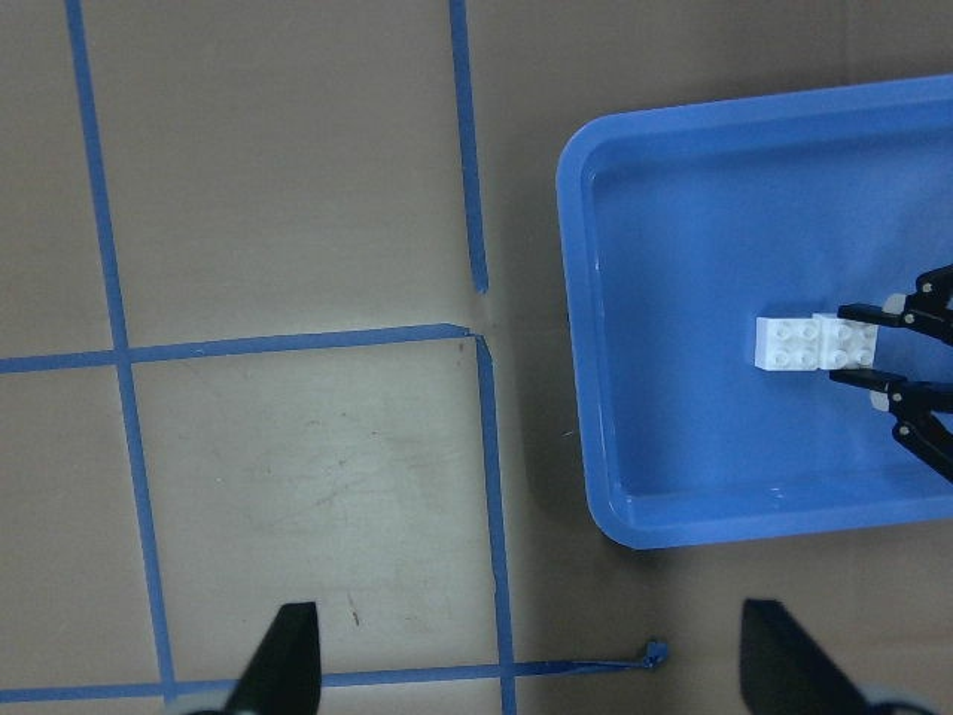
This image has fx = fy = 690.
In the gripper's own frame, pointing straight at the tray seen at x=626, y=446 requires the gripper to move down.
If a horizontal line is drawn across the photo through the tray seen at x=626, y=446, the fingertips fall below it.
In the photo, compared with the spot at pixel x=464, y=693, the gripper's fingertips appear higher.
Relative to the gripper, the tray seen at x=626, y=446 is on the right.
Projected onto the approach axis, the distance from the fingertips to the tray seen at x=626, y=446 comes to 29.5 centimetres.
